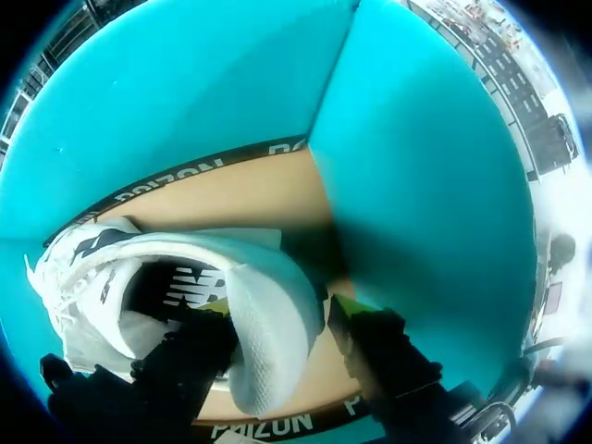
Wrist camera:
### From where the camera stands, is pixel [362, 274] or pixel [296, 191] closer?
Pixel [362, 274]

### Which of the two, pixel [365, 117] or pixel [205, 224], is further from the camera?
Pixel [205, 224]

### I need the actual distance from pixel [205, 224] to pixel [180, 149], not the on-screen one.
6.7 cm

### Is pixel [180, 149] further back in the scene than pixel [409, 237]? Reply YES or NO.
YES

### How far away does pixel [362, 249] sit from the point where this was shot?
12.8 cm

### How far is pixel [409, 237] located from pixel [362, 249]?
5.2 cm

### What's the length of the vector from pixel [365, 117] to pixel [362, 274]?
10.8 cm

